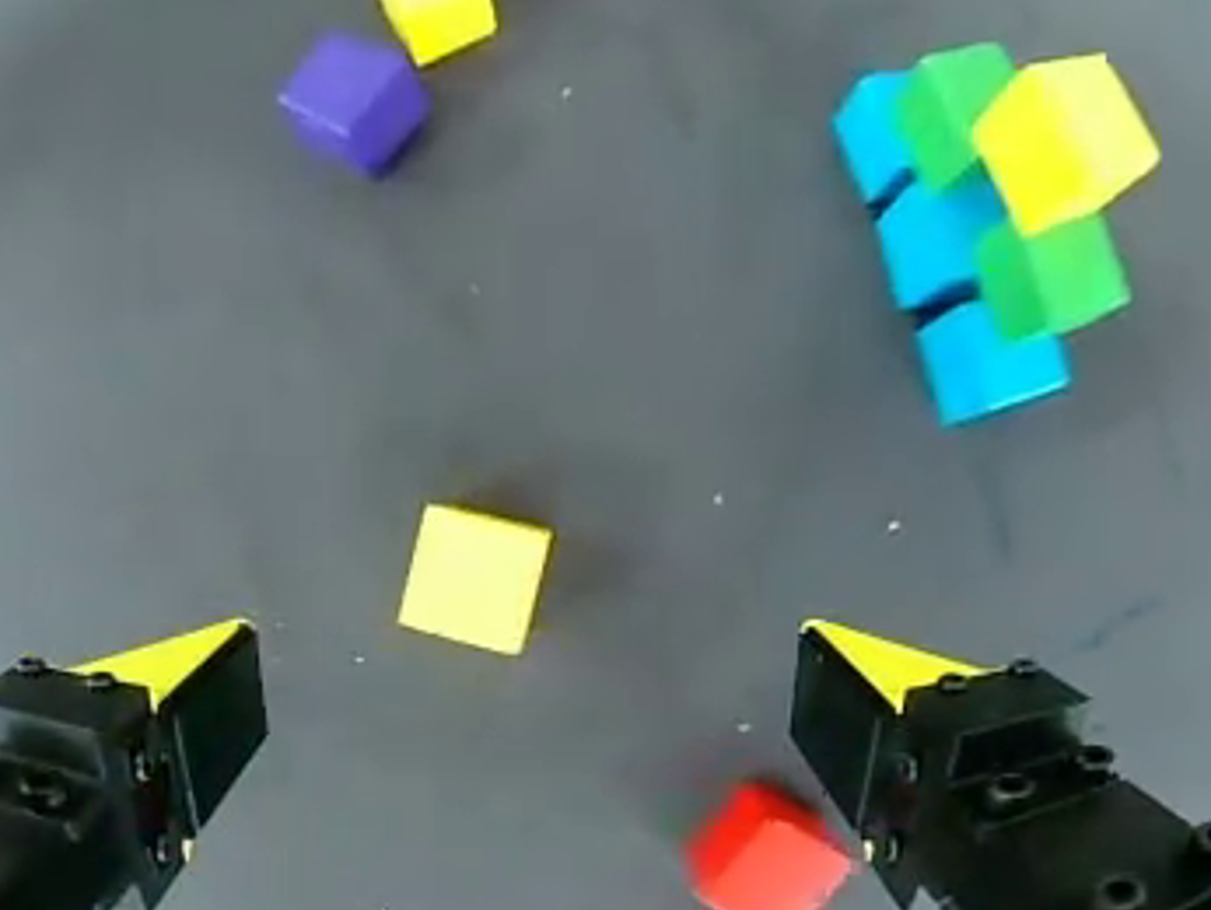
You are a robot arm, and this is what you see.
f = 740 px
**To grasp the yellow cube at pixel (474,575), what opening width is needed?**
Approximately 1.2 in.

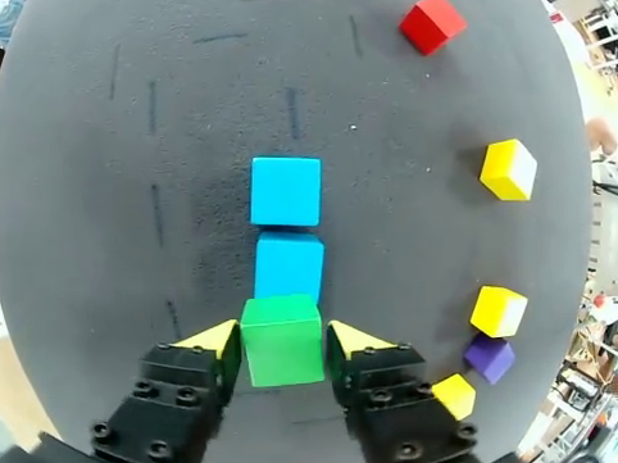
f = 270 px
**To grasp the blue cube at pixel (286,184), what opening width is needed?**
Approximately 1.2 in.

